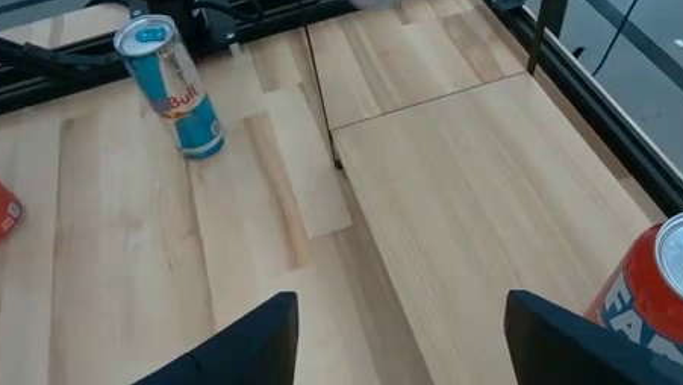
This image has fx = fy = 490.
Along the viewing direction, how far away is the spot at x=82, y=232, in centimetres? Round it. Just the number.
48

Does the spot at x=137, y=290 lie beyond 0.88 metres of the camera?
nope

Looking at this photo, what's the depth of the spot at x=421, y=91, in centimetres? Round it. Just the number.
53

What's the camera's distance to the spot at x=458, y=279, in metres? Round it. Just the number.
0.35

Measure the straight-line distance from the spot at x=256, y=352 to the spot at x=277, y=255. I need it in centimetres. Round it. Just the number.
36

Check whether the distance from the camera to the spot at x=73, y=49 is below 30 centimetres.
nope

